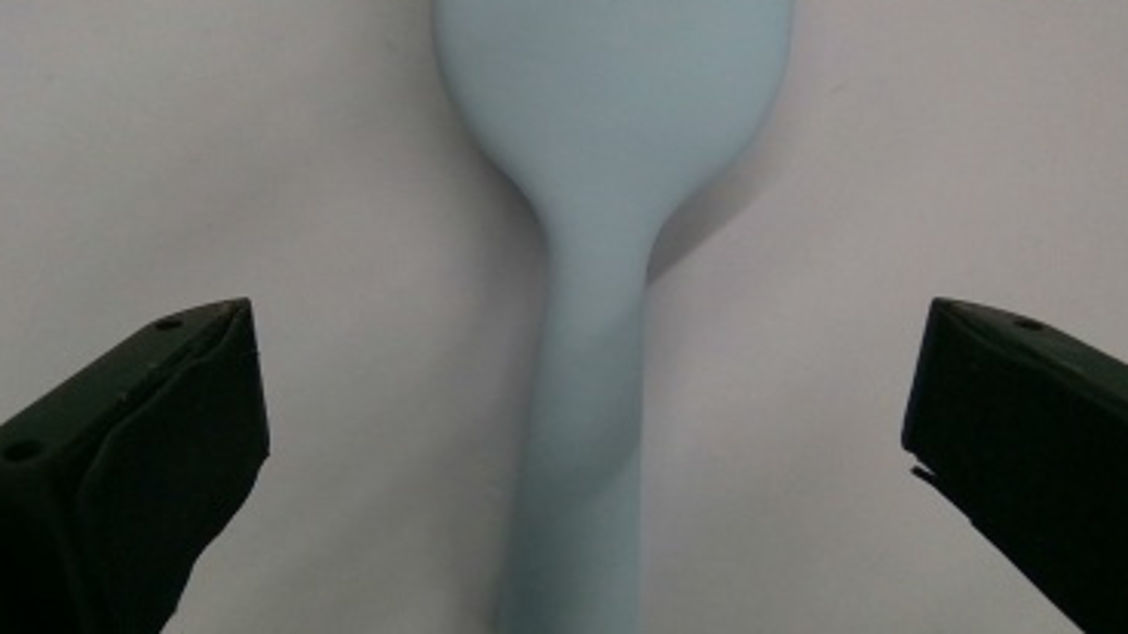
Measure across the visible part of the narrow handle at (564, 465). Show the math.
Physical span ≈ 2.3 cm
Edges: (522, 465), (638, 467)
Span in pixels = √((638 − 522)² + (467 − 465)²) = 116 px
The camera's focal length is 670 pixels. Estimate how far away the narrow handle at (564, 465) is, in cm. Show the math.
Distance = focal length × physical span / span in pixels = 670 × 2.3 / 116 = 13.3 cm
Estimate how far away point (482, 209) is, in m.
0.157
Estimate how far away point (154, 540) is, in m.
0.069
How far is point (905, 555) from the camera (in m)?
0.170
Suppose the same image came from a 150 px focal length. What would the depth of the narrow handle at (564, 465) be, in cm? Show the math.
Distance = focal length × physical span / span in pixels = 150 × 2.3 / 116 = 3.0 cm
